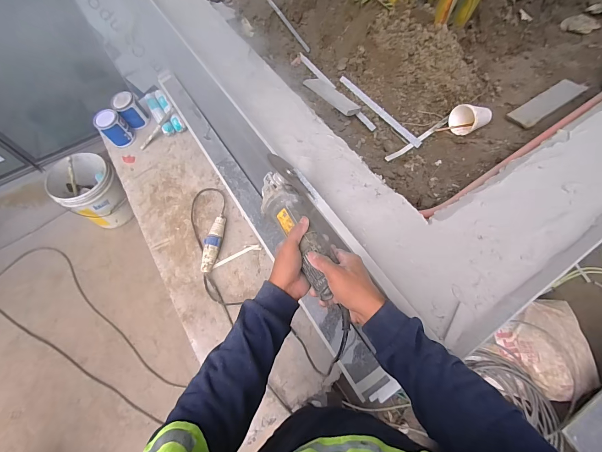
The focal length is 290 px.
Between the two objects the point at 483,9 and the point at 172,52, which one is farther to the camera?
the point at 172,52

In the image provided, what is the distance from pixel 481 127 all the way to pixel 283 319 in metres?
0.794

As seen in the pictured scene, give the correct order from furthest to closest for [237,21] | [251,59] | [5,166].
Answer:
[5,166], [237,21], [251,59]

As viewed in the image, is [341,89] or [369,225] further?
[341,89]

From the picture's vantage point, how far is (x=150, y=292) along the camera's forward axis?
1588 millimetres

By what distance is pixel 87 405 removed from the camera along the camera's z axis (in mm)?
1364

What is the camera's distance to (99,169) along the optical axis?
155.5cm

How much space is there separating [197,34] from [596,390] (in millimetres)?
1915

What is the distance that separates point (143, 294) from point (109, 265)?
0.314 m

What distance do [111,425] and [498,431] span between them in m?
1.673

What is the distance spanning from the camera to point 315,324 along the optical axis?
2.796 feet

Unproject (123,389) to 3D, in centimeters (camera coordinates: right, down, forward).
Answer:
(-86.0, 79.2, 138.5)

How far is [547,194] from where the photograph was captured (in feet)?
1.841

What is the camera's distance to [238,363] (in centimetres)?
38.3

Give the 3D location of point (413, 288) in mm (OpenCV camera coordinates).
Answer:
(192, 107, 489)

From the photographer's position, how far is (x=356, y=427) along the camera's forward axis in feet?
1.191

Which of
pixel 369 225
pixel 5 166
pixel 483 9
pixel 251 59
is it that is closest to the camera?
pixel 369 225

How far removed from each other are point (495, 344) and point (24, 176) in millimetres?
2582

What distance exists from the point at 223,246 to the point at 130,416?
1.012 m

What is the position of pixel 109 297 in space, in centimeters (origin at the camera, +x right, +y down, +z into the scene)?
(-107.9, 40.1, 161.2)

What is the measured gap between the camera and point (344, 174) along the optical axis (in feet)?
2.001

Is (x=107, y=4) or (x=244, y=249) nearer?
(x=244, y=249)

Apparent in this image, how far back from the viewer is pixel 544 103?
2.677ft
